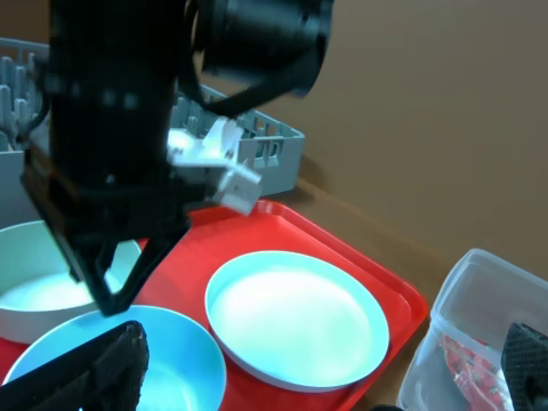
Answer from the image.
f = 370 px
Operator: how far sideways is the bowl at column 25, row 295 from the tool tip
In millimeters, please. Answer in JSON. Use signs: + is right.
Robot: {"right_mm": -248}
Operator: Tell me how far into the scene the bowl at column 25, row 295 sits, measured from the camera. In millimeters, please. Answer in JSON.
Robot: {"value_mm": 302}
